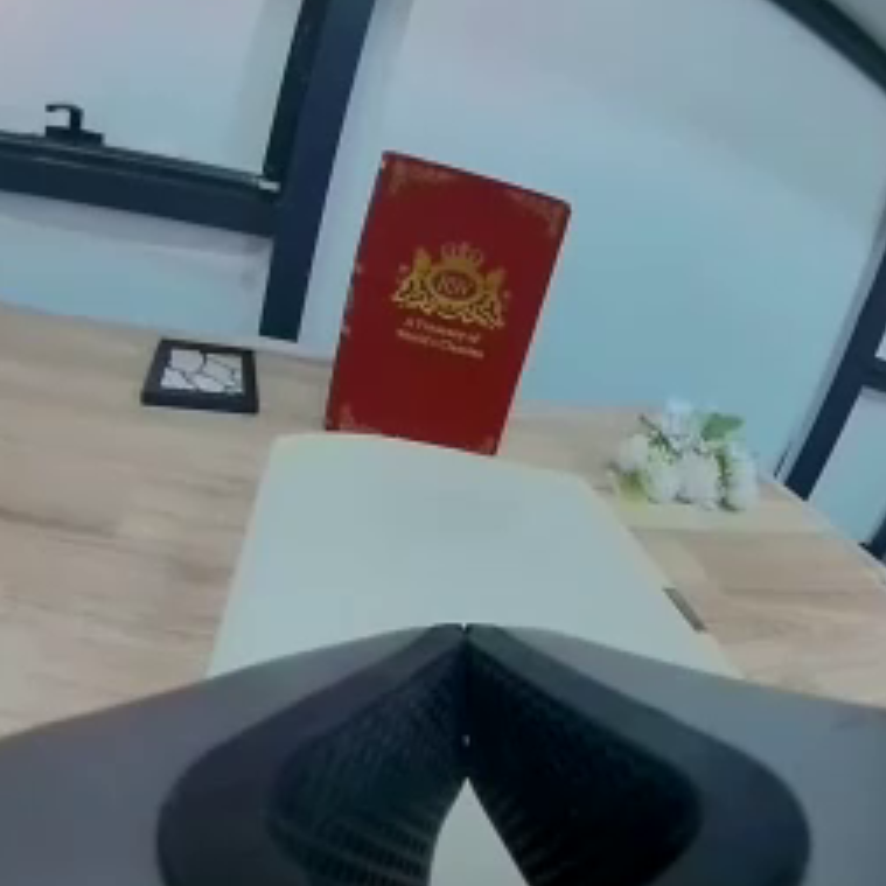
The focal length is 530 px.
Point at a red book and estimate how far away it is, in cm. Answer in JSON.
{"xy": [443, 306], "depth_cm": 47.7}
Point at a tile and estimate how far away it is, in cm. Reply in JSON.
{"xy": [201, 376], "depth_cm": 52.4}
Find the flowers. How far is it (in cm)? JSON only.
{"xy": [684, 457], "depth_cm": 56.1}
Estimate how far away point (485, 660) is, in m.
0.098
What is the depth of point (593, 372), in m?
1.275
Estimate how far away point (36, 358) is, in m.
0.463
